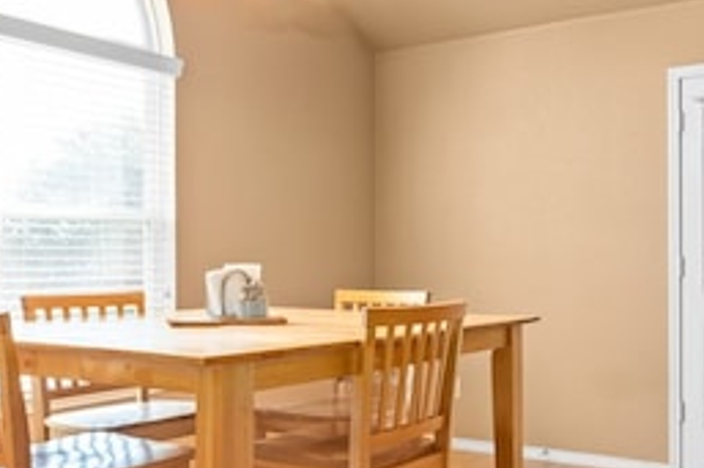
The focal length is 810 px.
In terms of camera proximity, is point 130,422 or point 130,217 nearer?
point 130,422

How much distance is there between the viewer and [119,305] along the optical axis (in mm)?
3159

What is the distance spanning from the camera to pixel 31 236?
3566 millimetres

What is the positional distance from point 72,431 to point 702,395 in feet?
9.25

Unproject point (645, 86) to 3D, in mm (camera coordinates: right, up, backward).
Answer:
(1535, 779, -4038)

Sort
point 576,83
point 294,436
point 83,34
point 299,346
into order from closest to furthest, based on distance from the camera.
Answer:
1. point 299,346
2. point 294,436
3. point 83,34
4. point 576,83

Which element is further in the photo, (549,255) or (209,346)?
(549,255)

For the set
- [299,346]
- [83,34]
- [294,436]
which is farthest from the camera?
[83,34]

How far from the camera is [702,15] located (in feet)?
12.6

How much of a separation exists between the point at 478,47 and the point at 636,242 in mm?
1499

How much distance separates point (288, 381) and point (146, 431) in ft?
2.94

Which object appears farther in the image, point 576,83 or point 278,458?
point 576,83

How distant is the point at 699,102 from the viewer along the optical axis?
384cm

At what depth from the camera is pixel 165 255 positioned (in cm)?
390

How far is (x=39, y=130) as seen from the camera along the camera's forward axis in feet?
11.8

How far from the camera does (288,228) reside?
4497 millimetres

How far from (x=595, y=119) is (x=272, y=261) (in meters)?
1.88

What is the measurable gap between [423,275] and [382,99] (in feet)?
3.69

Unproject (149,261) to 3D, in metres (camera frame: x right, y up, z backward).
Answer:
(-0.86, -0.13, -3.89)

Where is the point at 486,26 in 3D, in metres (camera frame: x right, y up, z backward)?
(0.78, 1.18, -4.58)

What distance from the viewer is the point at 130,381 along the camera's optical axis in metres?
1.91

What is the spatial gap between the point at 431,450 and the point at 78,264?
2.03 meters

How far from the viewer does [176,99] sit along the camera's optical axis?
3947 millimetres
